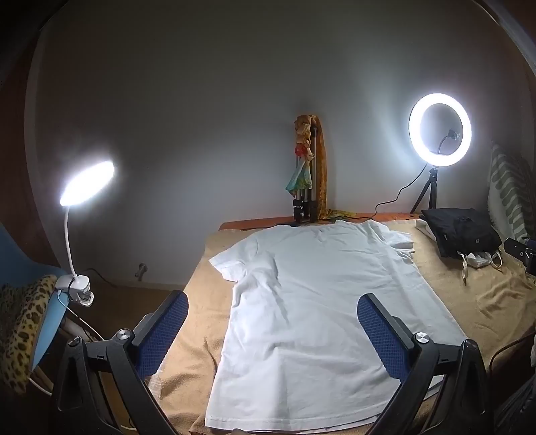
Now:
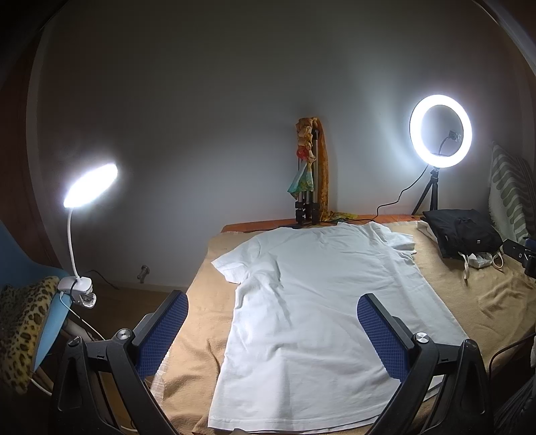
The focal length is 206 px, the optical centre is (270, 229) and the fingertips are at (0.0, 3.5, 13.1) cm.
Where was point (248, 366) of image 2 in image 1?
[245, 365]
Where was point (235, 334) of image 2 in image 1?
[232, 333]
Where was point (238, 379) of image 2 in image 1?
[235, 378]
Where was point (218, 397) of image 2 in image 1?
[215, 396]
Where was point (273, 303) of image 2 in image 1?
[271, 302]
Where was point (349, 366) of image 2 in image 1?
[348, 365]
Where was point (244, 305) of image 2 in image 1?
[241, 304]
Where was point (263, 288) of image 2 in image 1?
[260, 286]
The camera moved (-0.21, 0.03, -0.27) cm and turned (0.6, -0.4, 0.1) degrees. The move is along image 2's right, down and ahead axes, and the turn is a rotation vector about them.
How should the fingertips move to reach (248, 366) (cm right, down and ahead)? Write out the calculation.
In image 1: (245, 365)
Lens distortion: too large to triangulate
Estimated depth ~ 24.8 cm
Right of the camera ~ -3.2 cm
Down from the camera ~ 19.7 cm
From the fingertips = (right, down, depth) - fingertips = (-3.2, 19.7, 24.8) - (0.0, 3.5, 13.1) = (-3.2, 16.2, 11.7) cm
Between the fingers? no
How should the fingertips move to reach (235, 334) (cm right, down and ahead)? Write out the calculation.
In image 1: (232, 333)
Lens distortion: too large to triangulate
Estimated depth ~ 30.0 cm
Right of the camera ~ -5.6 cm
Down from the camera ~ 17.0 cm
From the fingertips = (right, down, depth) - fingertips = (-5.6, 17.0, 30.0) - (0.0, 3.5, 13.1) = (-5.6, 13.5, 16.9) cm
Between the fingers? no
